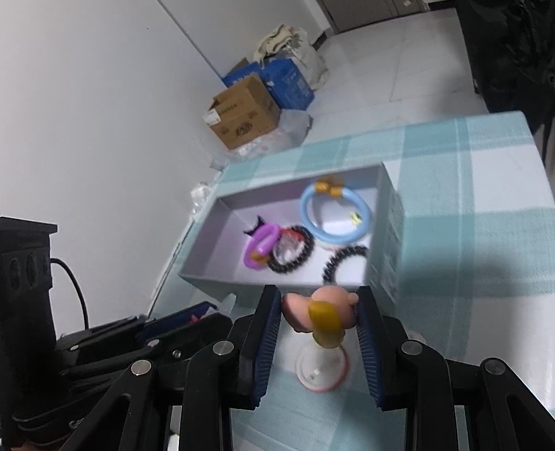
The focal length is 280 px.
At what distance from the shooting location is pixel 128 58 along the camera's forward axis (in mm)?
888

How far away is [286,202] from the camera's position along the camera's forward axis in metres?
0.265

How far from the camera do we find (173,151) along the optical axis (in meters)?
1.113

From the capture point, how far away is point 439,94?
89.4 cm

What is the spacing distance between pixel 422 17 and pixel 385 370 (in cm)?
235.7

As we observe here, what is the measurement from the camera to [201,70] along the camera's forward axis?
118.3cm

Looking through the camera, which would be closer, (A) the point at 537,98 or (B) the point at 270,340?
(B) the point at 270,340

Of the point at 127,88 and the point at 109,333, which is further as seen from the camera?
the point at 127,88

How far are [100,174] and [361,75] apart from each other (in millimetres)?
1338

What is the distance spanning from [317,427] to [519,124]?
1.071 feet

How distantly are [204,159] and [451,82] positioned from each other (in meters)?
1.144

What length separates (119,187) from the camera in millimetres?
940

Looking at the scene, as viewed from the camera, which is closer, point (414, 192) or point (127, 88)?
point (414, 192)

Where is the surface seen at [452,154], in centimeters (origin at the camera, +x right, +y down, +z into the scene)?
(16.5, -6.9, 22.5)

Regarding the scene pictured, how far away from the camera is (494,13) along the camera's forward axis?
19.4cm

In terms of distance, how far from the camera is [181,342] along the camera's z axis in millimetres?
138

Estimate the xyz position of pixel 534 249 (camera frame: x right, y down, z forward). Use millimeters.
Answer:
(176, 18, 133)
